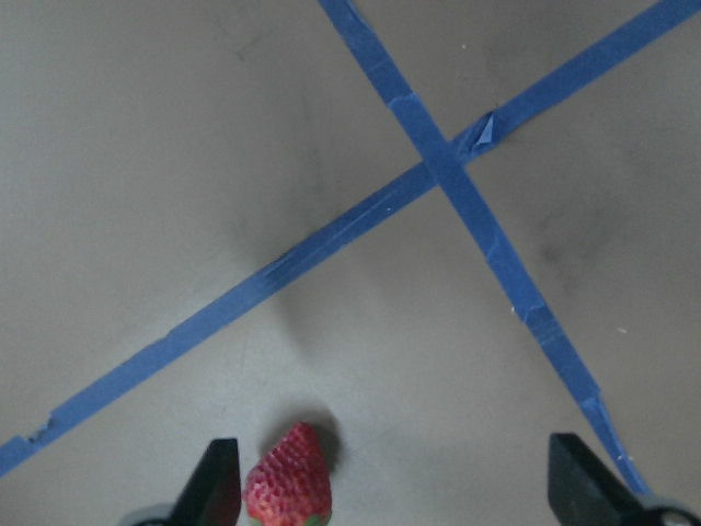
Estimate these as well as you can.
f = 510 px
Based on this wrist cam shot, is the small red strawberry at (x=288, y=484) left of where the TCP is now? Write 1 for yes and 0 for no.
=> 1
